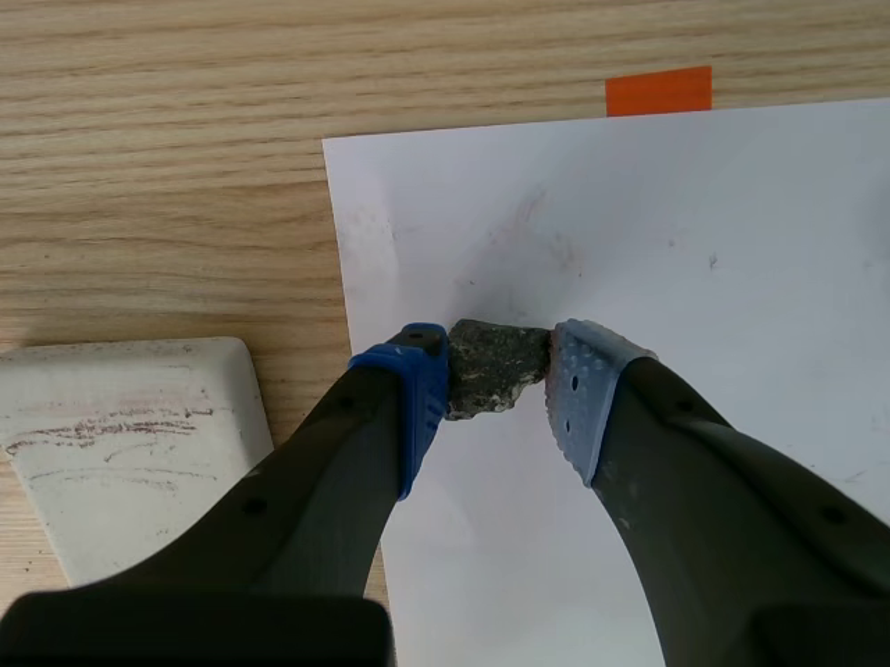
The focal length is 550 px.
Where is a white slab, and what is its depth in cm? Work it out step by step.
Location: (127, 445)
Endpoints: (16, 475), (265, 413)
Span in pixels = sqrt((265 - 16)^2 + (475 - 413)^2) = 257 px
Actual span ≈ 6.3 cm
Depth = focal length * actual span / span in pixels = 550 * 6.3 / 257 = 13.5 cm
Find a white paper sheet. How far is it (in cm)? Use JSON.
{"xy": [696, 278], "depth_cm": 11.9}
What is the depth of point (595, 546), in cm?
14.9
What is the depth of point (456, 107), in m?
0.109
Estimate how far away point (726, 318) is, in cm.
12.3
